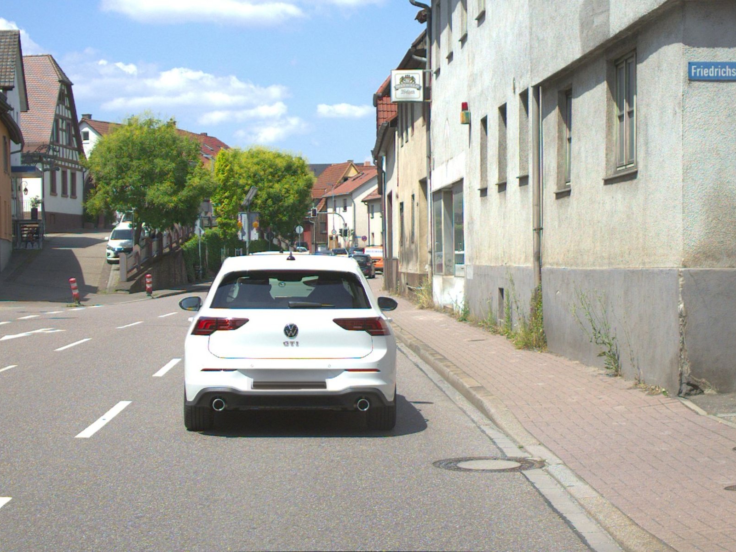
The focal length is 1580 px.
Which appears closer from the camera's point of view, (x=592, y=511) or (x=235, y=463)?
(x=592, y=511)

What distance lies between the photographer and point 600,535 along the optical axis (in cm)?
855

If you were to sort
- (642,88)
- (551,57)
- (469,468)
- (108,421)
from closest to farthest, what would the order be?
1. (469,468)
2. (108,421)
3. (642,88)
4. (551,57)

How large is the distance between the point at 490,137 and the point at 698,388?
576 inches

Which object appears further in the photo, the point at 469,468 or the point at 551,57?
the point at 551,57

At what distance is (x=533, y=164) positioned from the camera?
73.9 ft

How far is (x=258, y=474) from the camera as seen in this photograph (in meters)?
10.6

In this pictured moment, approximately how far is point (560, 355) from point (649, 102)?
16.5ft

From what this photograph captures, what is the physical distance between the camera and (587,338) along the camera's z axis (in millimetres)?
17703

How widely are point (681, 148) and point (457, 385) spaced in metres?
5.12

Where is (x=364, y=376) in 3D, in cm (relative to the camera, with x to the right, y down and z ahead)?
(-3, 77, 1209)

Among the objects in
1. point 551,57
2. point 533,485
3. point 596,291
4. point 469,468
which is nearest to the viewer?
point 533,485

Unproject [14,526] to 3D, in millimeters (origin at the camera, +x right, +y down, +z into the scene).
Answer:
(-1932, 1357, 8591)

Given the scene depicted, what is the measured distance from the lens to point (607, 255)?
16705 mm

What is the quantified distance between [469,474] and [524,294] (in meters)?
12.4

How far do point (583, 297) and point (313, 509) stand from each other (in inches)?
367

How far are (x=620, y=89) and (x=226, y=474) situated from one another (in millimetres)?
7443

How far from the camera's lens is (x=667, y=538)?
8.08 metres

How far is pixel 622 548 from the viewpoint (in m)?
8.11

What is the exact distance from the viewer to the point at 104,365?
20.2 metres

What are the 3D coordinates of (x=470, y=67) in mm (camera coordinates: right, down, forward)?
(1974, -3998, 30419)

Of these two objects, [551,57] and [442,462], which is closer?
[442,462]

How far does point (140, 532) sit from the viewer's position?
27.6 ft
